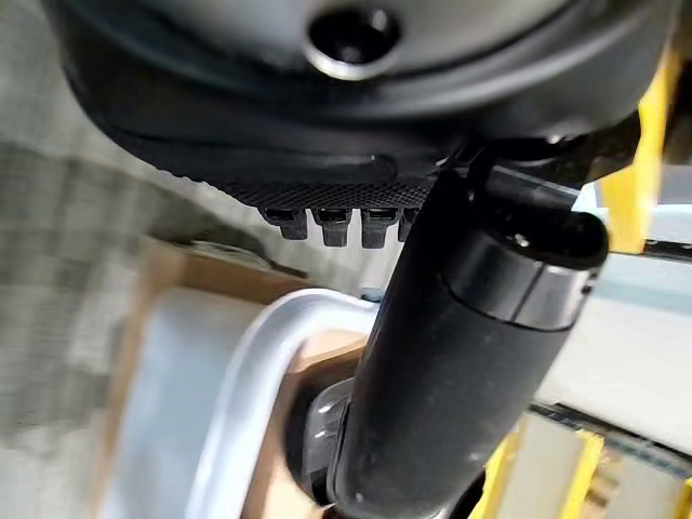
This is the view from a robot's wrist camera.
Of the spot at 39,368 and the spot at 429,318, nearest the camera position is the spot at 429,318.
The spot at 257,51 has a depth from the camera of 4.7 centimeters.
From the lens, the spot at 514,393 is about 7.9 centimeters away.
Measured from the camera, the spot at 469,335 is 7.3 centimeters away.
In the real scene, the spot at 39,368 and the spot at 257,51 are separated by 68.8 centimeters, point to point.
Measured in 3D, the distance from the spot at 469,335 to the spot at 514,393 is 2.0 centimeters.
